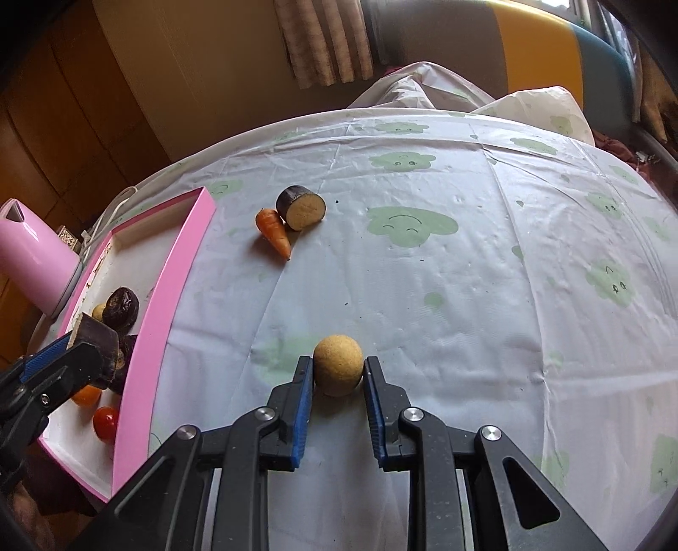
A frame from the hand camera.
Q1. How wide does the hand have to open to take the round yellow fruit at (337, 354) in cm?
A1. 2.2 cm

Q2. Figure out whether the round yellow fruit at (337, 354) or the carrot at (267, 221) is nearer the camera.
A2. the round yellow fruit

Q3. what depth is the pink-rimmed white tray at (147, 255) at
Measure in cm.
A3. 24.1 cm

